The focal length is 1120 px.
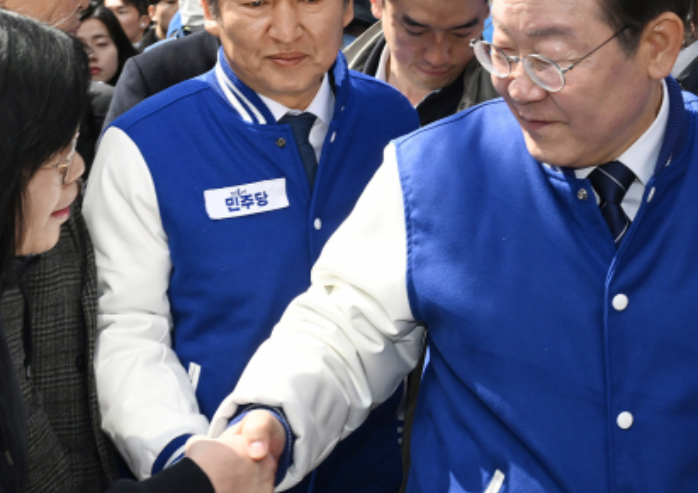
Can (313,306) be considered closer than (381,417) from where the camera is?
Yes

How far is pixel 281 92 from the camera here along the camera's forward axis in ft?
8.34

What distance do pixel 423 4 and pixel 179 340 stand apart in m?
1.49

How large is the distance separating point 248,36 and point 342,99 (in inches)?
10.3

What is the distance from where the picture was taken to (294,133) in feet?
8.36

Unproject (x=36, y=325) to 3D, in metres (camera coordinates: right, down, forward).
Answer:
(-0.65, 0.17, 2.37)

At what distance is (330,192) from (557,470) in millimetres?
890

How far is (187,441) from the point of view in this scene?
2092mm

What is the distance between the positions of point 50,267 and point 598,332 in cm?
116

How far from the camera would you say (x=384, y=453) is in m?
2.55

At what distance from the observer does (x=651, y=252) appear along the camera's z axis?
6.21 ft

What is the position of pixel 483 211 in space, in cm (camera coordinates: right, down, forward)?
(24, -6, 199)

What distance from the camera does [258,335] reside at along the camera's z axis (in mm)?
2363

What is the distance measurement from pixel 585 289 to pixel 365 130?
0.89 m

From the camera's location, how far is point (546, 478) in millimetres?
1896

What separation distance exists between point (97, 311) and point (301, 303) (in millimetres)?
486

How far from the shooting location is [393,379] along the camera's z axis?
221 centimetres

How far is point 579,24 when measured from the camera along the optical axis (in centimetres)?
196

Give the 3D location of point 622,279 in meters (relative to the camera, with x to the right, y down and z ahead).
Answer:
(0.46, 0.06, 1.87)

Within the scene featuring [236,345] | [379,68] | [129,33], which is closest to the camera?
[236,345]

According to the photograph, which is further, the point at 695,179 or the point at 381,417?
the point at 381,417

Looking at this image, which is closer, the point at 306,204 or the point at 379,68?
the point at 306,204

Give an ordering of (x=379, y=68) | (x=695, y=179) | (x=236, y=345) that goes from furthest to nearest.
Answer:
1. (x=379, y=68)
2. (x=236, y=345)
3. (x=695, y=179)
